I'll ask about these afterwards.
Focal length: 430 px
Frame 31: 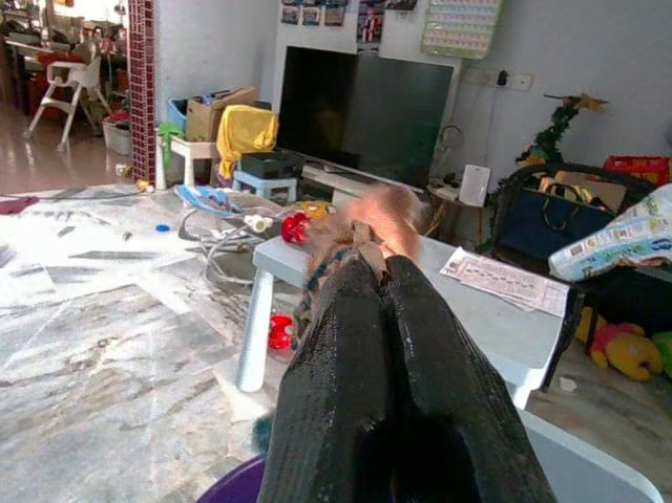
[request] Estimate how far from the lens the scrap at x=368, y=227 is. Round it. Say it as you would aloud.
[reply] Thirteen centimetres
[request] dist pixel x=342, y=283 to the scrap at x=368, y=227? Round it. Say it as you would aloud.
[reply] Five centimetres
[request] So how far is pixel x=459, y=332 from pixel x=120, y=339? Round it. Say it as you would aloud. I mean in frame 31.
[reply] One hundred forty-seven centimetres
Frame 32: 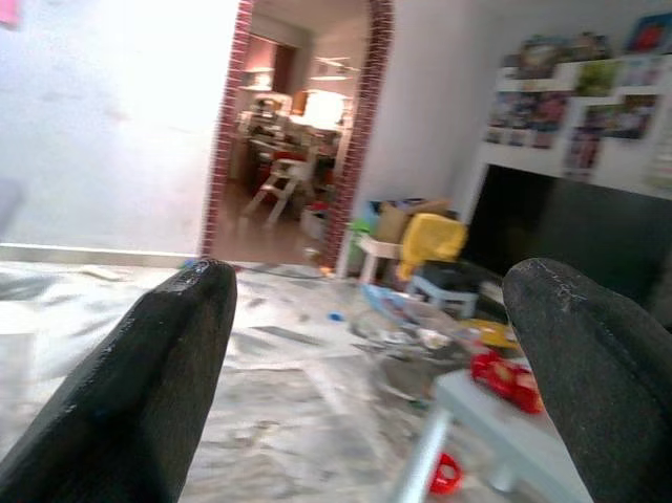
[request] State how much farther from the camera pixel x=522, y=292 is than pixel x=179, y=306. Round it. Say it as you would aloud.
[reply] Two centimetres
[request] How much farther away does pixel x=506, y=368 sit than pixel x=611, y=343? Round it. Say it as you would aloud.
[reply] Eighty-six centimetres
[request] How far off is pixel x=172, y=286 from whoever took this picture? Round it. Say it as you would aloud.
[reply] Eight centimetres
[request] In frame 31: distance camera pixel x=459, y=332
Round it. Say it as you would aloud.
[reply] Seven centimetres
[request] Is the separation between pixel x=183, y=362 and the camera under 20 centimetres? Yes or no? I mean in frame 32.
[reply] Yes
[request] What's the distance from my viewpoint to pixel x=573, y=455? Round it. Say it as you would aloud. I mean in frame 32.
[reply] Eight centimetres
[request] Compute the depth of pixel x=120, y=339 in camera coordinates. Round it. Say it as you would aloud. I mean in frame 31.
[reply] One hundred thirty-three centimetres
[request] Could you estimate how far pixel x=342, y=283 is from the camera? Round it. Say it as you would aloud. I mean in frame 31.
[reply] Eight centimetres
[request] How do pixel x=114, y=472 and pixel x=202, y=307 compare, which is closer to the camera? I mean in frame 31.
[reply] Pixel x=114, y=472
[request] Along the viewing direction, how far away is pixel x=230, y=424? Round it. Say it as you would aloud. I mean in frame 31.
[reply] One hundred nine centimetres
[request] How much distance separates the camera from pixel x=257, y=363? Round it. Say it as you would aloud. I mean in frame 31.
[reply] One hundred seventeen centimetres
